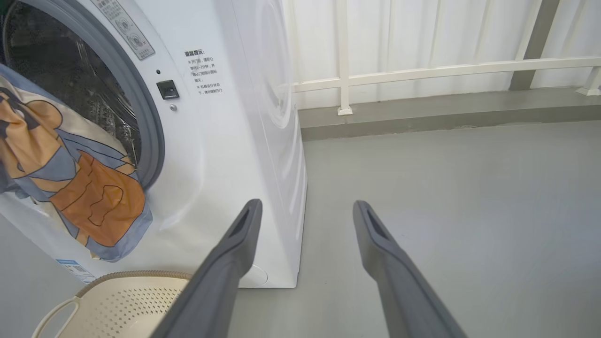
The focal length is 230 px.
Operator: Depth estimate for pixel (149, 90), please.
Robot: 10.9 inches
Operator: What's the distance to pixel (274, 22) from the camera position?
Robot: 16.3 inches
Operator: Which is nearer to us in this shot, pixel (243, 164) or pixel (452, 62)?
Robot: Pixel (243, 164)
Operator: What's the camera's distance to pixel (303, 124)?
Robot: 39.5 inches
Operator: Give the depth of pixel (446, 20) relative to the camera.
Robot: 33.0 inches
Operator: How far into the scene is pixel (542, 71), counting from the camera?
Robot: 37.3 inches
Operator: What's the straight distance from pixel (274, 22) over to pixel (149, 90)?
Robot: 10.2 inches
